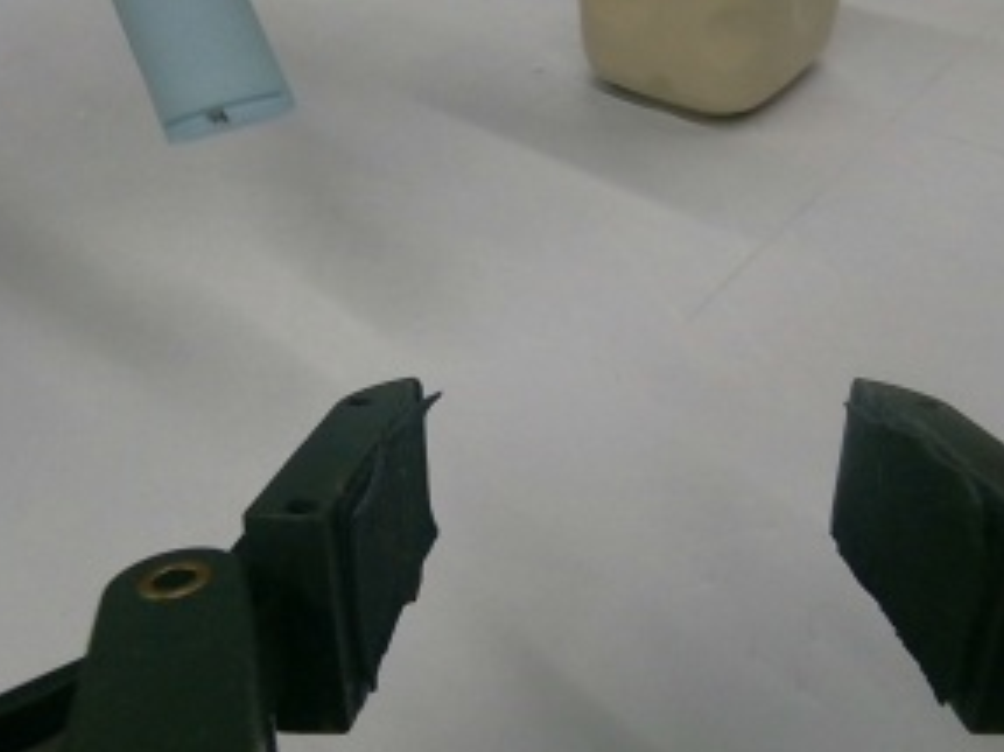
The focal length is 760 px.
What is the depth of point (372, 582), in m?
0.078
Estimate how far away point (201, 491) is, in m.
0.186
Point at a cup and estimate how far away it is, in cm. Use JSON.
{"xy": [708, 40], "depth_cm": 25.4}
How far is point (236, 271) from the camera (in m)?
0.241
